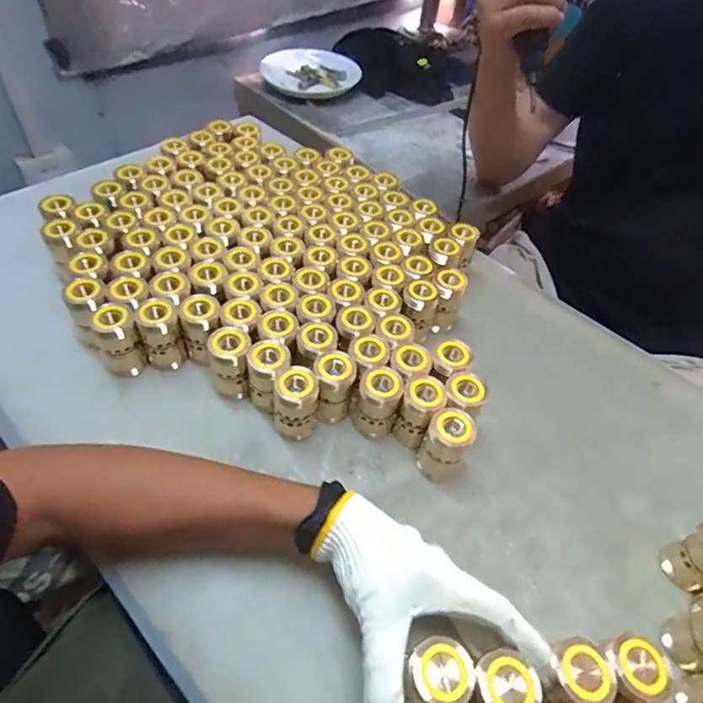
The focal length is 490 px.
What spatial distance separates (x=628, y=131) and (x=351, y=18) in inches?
31.45

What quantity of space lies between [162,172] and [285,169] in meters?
0.167

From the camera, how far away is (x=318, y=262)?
1.853 ft

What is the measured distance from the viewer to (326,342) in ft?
1.588

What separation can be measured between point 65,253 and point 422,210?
444mm

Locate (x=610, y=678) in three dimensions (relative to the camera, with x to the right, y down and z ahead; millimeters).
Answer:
(169, 213, 316)

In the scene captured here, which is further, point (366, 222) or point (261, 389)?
point (366, 222)

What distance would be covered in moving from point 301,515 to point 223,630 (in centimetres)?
11.0

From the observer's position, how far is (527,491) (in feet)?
1.586

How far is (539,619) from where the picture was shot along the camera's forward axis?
1.349ft

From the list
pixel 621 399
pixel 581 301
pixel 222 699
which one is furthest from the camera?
pixel 581 301

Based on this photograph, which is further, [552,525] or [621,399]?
[621,399]

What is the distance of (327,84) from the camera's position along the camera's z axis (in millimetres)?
1078

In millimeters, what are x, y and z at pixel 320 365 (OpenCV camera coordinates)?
(-30, 13, 467)

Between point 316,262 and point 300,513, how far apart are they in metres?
0.302

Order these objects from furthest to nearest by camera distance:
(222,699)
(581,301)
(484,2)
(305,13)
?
(305,13), (581,301), (484,2), (222,699)

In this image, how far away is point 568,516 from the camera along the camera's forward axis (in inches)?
18.43

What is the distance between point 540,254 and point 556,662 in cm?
73.1

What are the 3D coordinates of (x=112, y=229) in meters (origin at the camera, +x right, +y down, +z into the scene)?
(-0.277, -0.141, 0.562)

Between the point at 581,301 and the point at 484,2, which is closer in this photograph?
the point at 484,2

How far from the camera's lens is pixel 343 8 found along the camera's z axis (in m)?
1.189

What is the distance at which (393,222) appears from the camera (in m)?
0.638

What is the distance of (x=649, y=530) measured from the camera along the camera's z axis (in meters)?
0.477
